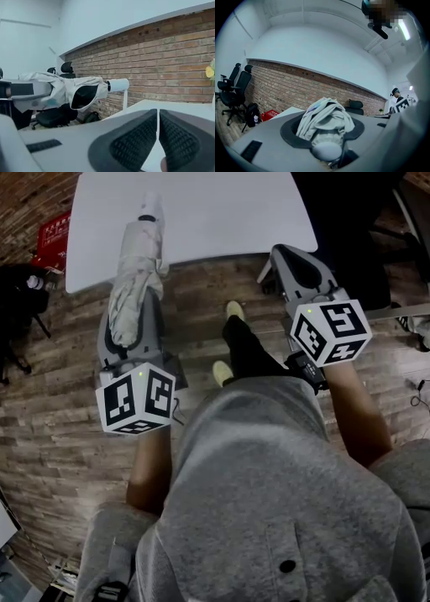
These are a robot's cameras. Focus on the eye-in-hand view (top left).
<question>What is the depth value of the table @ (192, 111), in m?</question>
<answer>0.553 meters</answer>
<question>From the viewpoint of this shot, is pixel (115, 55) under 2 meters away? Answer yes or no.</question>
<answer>yes</answer>
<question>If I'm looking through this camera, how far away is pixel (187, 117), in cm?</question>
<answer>7.9 centimeters</answer>
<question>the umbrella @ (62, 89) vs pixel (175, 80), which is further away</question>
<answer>pixel (175, 80)</answer>
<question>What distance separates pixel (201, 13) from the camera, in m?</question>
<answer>0.434 meters</answer>
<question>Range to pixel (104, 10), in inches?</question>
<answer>43.5 inches</answer>
